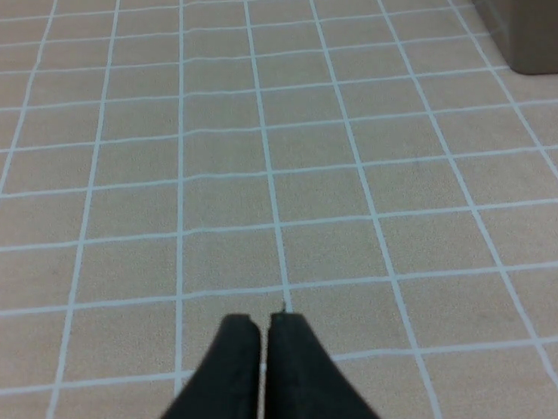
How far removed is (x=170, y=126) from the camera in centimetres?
39.6

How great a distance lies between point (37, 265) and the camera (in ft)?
1.05

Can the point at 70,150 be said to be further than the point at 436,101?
No

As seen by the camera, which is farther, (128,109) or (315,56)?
(315,56)

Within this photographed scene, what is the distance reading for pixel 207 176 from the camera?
36.4 cm

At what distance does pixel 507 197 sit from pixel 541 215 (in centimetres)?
1.8

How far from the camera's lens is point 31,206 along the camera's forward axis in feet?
1.15

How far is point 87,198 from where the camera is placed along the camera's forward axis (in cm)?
35.3

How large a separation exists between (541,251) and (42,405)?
0.752 ft

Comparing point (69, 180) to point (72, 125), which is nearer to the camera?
point (69, 180)

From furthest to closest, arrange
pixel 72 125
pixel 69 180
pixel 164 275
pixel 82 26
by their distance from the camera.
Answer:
1. pixel 82 26
2. pixel 72 125
3. pixel 69 180
4. pixel 164 275

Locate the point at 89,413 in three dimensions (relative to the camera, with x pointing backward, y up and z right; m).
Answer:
(-0.267, -0.080, -0.074)

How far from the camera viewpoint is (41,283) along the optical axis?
1.026 feet

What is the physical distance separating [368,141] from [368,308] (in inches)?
4.58

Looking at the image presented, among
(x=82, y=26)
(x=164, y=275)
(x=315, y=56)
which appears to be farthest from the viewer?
(x=82, y=26)

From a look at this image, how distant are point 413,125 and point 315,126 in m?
0.06

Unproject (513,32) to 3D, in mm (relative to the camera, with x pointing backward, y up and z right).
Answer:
(-397, 101, 135)

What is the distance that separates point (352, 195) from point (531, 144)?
0.352 feet

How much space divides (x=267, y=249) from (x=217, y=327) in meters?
0.05

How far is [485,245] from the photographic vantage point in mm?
327

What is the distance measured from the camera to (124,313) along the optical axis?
0.986 feet

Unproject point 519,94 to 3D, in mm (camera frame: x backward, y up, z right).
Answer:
(-411, 68, 142)

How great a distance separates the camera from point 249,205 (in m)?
0.35
